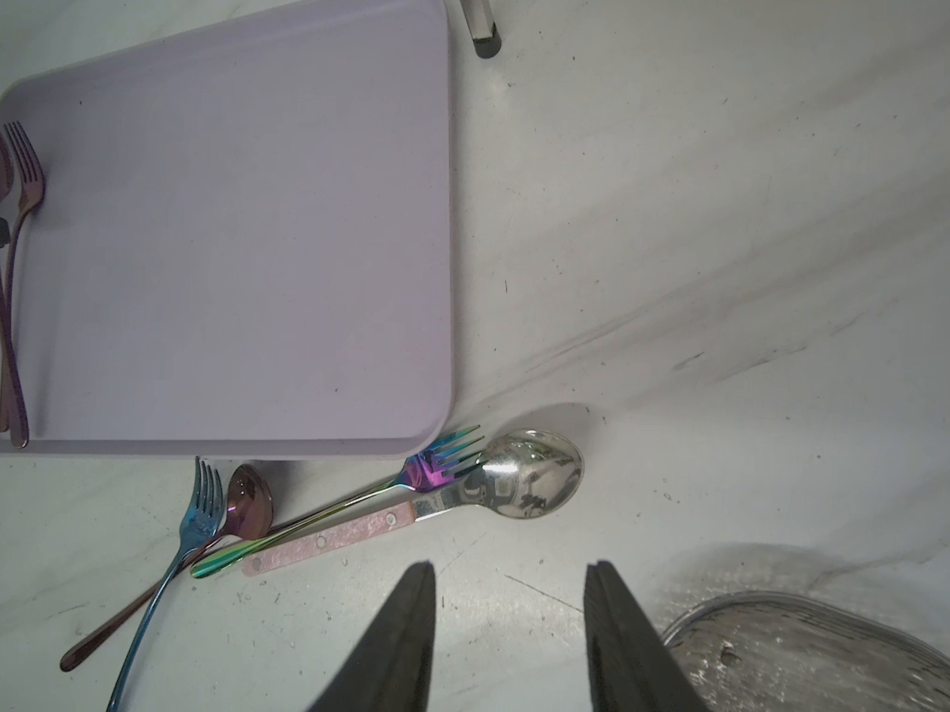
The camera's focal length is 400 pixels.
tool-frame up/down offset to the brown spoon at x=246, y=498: 0.084m down
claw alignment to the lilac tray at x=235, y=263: 0.183m to the left / 0.023m up
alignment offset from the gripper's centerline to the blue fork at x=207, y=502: 0.188m to the left / 0.095m down
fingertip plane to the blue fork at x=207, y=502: 0.116m
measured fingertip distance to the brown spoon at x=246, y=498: 0.208m
